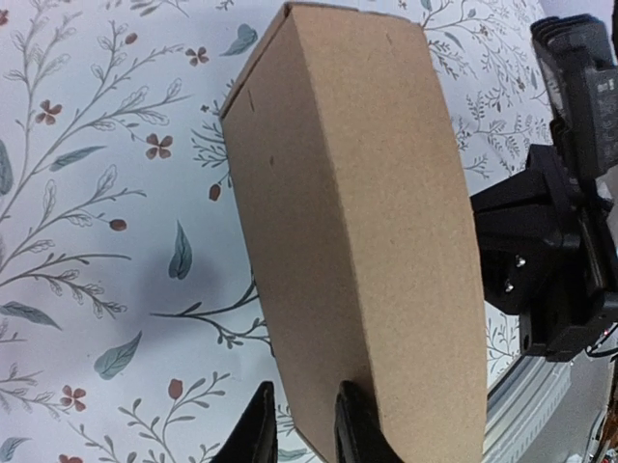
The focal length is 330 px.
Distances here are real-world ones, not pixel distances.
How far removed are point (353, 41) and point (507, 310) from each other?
0.147 m

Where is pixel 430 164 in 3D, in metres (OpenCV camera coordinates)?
(0.036, -0.018, 0.089)

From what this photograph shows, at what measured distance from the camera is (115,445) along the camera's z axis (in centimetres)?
12.4

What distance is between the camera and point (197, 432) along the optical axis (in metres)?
0.143

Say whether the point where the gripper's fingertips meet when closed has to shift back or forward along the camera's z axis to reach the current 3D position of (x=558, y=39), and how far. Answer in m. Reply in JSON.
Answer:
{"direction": "back", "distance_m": 0.026}

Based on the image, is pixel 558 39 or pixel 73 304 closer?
pixel 558 39

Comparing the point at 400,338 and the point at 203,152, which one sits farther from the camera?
the point at 203,152

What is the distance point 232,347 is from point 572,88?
0.176m

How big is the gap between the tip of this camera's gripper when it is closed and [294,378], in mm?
54

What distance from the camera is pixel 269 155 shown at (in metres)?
0.111

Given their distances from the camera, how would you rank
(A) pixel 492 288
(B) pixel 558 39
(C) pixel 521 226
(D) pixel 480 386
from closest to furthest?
(B) pixel 558 39
(D) pixel 480 386
(C) pixel 521 226
(A) pixel 492 288

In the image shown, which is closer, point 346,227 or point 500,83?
point 346,227

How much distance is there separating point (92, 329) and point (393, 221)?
0.139 metres

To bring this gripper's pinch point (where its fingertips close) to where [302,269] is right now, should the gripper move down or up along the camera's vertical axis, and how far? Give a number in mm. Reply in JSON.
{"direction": "up", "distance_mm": 39}

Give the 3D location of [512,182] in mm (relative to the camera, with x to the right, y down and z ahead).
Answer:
(98, -21, 134)

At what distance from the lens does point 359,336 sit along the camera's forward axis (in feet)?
0.272

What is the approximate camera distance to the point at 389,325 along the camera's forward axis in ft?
0.273

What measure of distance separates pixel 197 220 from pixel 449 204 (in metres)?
0.112

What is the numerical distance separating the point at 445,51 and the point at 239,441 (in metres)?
0.298

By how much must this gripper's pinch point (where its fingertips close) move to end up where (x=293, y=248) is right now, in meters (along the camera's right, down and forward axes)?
(-0.005, -0.045, 0.018)

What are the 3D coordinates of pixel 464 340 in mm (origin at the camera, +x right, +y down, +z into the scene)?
(51, 36, 92)

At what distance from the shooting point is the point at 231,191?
0.522 ft

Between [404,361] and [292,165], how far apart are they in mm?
66

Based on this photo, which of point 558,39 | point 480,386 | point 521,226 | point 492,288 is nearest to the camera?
point 558,39

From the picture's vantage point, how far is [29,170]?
117 millimetres

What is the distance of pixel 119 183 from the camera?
0.136 metres

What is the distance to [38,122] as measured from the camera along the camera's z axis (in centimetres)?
11.8
